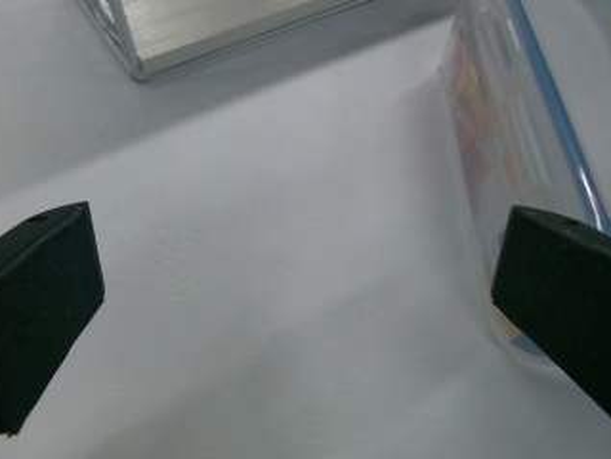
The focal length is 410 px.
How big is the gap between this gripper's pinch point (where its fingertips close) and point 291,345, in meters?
0.05

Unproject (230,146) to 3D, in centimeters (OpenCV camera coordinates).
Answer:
(-3.7, -4.1, 20.1)

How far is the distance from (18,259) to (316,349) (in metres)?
0.10

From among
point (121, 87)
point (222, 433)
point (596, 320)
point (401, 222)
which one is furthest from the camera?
point (121, 87)

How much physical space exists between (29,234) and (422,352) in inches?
5.02

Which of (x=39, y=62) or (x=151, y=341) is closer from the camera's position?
(x=151, y=341)

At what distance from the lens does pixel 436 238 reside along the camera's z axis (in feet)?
0.59

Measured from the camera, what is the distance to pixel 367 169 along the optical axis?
7.81 inches

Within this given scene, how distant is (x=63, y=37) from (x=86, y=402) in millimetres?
228

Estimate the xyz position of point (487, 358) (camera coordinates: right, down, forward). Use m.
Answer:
(0.063, 0.045, 0.150)

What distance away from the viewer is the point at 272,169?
0.19 metres

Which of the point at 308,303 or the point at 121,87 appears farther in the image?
the point at 121,87

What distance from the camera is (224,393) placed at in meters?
0.14

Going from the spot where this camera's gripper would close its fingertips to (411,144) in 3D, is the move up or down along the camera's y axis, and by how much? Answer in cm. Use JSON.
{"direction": "up", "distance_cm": 4.8}

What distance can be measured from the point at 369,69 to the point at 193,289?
0.543 ft

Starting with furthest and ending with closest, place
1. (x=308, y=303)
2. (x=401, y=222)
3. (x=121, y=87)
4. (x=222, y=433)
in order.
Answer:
(x=121, y=87), (x=401, y=222), (x=308, y=303), (x=222, y=433)

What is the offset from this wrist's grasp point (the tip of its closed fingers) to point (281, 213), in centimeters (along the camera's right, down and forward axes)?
(-1.1, -1.3, 6.7)

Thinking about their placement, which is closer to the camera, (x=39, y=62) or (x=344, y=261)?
(x=344, y=261)

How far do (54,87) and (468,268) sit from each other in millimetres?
232

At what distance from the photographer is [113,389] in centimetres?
13.3

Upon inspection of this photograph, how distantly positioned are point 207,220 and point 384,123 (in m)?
0.11

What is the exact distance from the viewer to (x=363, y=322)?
0.505 feet

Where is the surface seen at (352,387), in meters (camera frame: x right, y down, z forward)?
(0.015, 0.053, 0.140)

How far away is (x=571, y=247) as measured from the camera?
82mm

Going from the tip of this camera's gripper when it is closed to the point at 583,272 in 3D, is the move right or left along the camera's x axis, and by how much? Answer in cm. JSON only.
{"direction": "right", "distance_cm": 5.0}

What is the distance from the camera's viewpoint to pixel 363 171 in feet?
0.65

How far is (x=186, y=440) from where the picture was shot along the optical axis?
12.6cm
